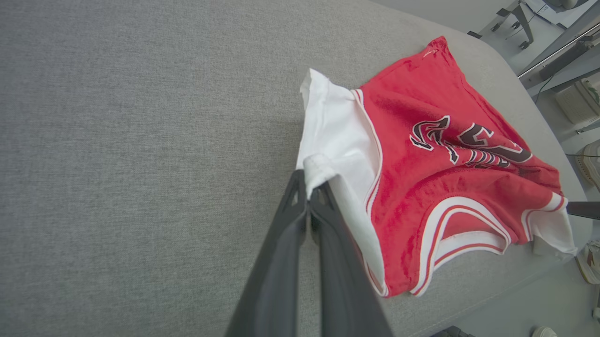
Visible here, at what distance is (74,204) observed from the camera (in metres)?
0.140

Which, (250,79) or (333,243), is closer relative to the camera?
(333,243)

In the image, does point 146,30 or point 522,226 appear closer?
point 146,30

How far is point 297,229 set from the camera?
7.3cm

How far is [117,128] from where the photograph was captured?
0.163 meters

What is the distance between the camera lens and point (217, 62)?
0.699 ft

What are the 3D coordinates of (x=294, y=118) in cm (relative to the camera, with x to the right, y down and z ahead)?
(-0.5, -4.0, 21.8)

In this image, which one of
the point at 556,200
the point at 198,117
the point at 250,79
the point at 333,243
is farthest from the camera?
the point at 556,200

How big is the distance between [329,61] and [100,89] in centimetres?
22.0

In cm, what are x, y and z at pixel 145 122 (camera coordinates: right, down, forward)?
(-11.7, -2.9, 17.1)

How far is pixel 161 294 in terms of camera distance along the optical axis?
0.470 feet

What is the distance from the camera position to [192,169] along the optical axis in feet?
0.563

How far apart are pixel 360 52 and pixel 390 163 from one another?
15.9cm

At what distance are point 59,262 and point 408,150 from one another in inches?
11.67

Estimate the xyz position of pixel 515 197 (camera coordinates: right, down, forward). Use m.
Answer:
(0.256, 0.045, 0.262)

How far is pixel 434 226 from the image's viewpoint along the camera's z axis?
22.6cm

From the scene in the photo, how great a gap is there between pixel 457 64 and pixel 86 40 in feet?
1.568

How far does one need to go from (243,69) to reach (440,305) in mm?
299

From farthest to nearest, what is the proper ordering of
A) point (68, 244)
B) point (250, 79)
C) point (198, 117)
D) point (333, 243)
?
point (250, 79)
point (198, 117)
point (68, 244)
point (333, 243)

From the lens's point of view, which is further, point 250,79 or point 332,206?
point 250,79

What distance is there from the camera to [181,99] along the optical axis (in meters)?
0.187

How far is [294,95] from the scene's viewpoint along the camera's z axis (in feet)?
0.749

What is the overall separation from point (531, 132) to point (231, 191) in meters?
0.544
